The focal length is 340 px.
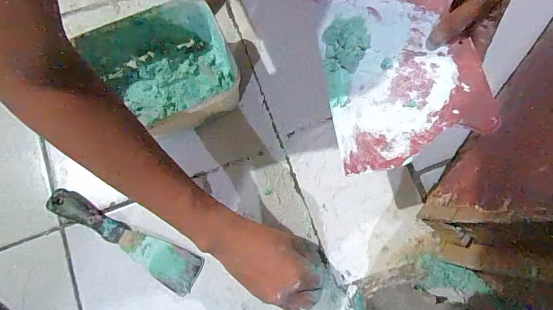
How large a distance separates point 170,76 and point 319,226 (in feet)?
0.921

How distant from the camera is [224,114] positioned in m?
0.459

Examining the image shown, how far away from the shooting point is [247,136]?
1.493 feet

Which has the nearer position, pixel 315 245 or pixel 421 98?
pixel 421 98

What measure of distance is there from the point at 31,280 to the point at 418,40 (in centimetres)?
50.8

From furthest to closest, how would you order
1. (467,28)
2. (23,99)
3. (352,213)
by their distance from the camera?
(352,213)
(467,28)
(23,99)

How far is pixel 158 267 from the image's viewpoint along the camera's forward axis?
41.8cm

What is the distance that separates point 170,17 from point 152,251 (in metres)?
0.291

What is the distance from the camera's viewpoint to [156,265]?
1.371 feet

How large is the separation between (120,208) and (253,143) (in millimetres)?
186

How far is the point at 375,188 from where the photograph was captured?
395mm

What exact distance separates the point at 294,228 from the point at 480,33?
28.9 centimetres

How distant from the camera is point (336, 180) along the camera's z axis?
412 millimetres

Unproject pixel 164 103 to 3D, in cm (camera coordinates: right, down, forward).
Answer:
(-15.0, -7.0, 45.8)

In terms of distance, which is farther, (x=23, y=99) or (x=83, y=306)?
(x=83, y=306)

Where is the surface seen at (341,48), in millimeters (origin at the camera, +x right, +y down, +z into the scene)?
(61, -98, 310)

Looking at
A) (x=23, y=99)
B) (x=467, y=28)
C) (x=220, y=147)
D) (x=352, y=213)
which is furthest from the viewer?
(x=220, y=147)

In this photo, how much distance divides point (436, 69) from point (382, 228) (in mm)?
184

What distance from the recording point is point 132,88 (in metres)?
0.457

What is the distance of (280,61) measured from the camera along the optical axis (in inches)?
18.04

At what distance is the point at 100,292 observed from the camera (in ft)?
1.352

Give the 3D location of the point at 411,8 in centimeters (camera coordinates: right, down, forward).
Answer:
(13.2, -14.4, 32.5)
